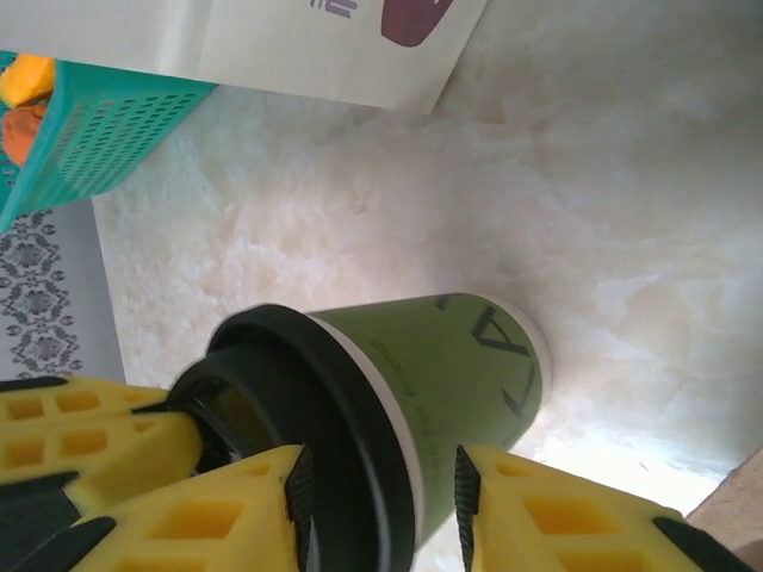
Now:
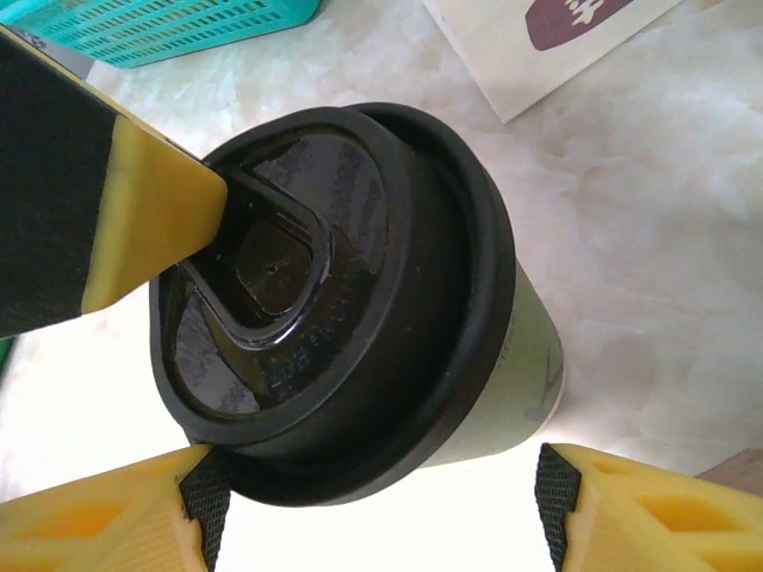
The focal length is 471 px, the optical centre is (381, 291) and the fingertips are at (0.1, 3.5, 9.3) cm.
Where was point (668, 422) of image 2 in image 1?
[719, 361]
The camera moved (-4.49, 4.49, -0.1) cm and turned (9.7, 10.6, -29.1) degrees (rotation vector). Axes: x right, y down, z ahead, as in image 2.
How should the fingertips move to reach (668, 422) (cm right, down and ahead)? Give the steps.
Match in image 1: (719, 361)
Lens distortion: small
With the camera's turn undone = (719, 361) rotated by (-9.7, -10.6, 29.1) degrees = (531, 564)
Disparity in y = 564 − 422 = 142 px
Pixels from centre = 564 − 291 = 273 px
Depth = (focal length × move down − pixels from centre × move ahead) / disparity = (471 × 4.49 − 273 × (-0.1)) / 142 = (2114.79 − (-27.3)) / 142 = 2142.09 / 142 = 15.1 cm
Right of the camera = (x − centre x) × depth / focal length = (668 − 381) × 15.1 / 471 = 9.2 cm
Down from the camera = (y − centre y) × depth / focal length = (422 − 291) × 15.1 / 471 = 4.2 cm
From the fingertips = (right, down, depth) − fingertips = (9.2, 4.2, 15.1) − (0.1, 3.5, 9.3) = (9.1, 0.7, 5.8) cm
Between the fingers? no
